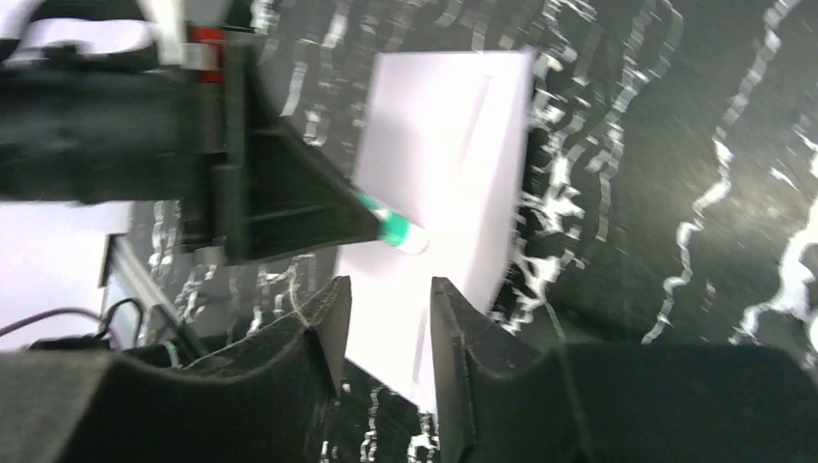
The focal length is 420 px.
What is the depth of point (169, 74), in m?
0.15
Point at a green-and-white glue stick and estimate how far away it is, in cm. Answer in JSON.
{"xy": [404, 235], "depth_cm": 25.2}
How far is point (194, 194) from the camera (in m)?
0.17
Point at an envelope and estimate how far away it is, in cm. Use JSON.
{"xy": [441, 149], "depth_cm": 26.3}
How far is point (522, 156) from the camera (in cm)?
22.9
